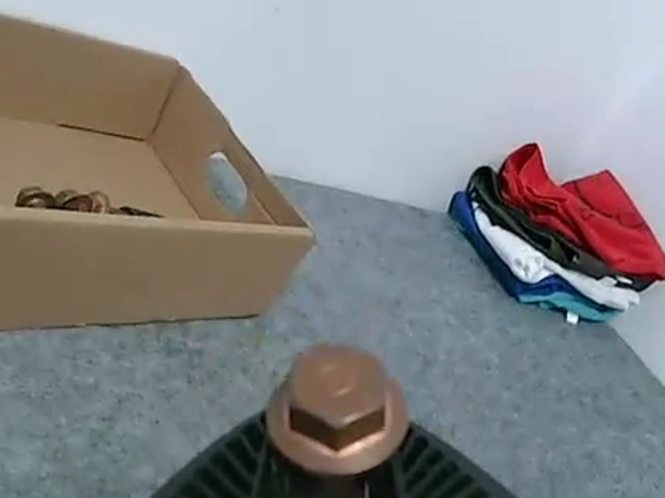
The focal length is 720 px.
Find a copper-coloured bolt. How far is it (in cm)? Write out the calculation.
Position in the image: (335, 417)
Edges: (286, 380), (396, 448)
Size in the image = sqrt((396 - 286)^2 + (448 - 380)^2) = 129 px
True size ≈ 2.1 cm
Depth = focal length * true size / size in the image = 720 * 2.1 / 129 = 11.7 cm
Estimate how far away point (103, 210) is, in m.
0.40
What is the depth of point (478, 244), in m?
0.72
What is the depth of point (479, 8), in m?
0.60
